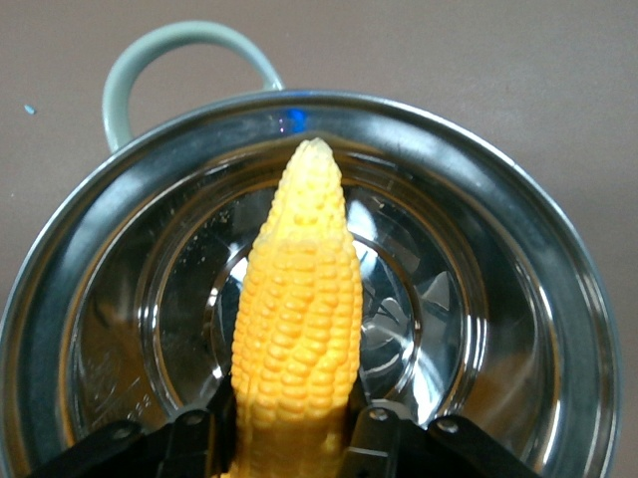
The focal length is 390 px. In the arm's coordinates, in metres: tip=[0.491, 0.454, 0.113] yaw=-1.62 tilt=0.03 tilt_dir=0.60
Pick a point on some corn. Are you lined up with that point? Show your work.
Corn: at (300, 318)
Where the gripper would land: (296, 380)
Gap right in the image ≈ 0.005 m
Gap up in the image ≈ 0.040 m
Image right, in the arm's axes = (cos(yaw), sin(yaw)) = (cos(-1.62), sin(-1.62)) = (-0.049, -0.999)
Image up, in the arm's axes = (-sin(yaw), cos(yaw)) = (0.999, -0.049)
Move = gap right × image right + gap up × image up = 0.005 × (-0.049, -0.999) + 0.040 × (0.999, -0.049) = (0.040, -0.007) m
Target = tip + move = (0.491, 0.454) + (0.040, -0.007) = (0.531, 0.447) m
Distance to move = √(0.040² + (-0.007)²) = 0.041 m
Lined up (within 0.02 m)? 0.041 ≥ 0.02, so no
